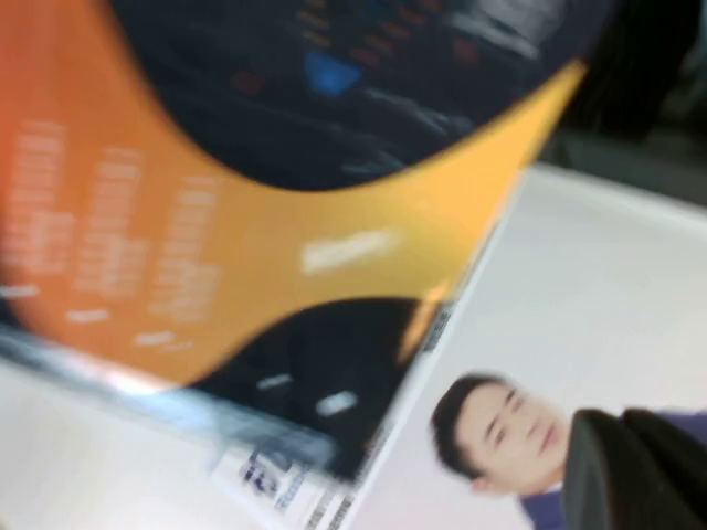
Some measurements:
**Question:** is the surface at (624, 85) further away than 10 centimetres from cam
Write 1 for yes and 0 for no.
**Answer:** 1

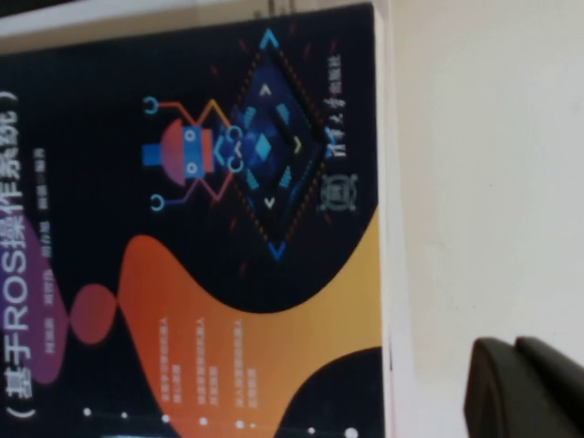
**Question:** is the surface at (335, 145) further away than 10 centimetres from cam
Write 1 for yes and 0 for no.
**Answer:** 1

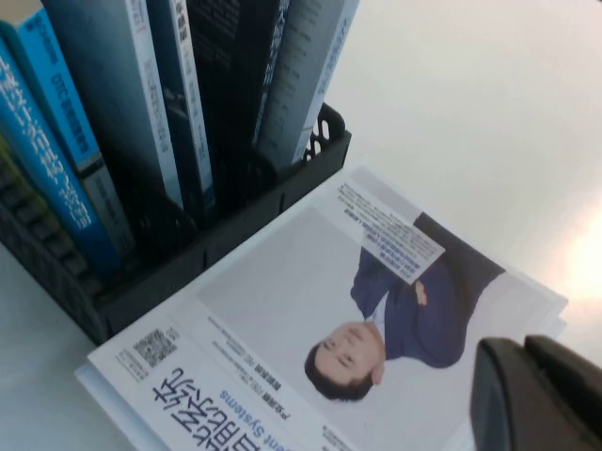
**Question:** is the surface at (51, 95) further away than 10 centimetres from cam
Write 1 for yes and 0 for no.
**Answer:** 1

